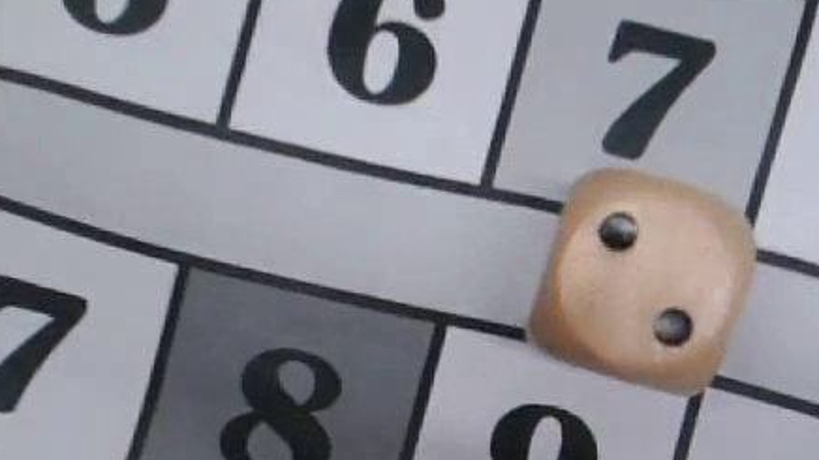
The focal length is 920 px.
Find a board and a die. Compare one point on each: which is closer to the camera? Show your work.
Board: pixel (247, 175), depth: about 16.1 cm
Die: pixel (643, 291), depth: about 13.1 cm
Depths: 13.1 < 16.1
Answer: die
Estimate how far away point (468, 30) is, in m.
0.160
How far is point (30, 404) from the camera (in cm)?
16.3
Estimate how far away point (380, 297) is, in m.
0.161
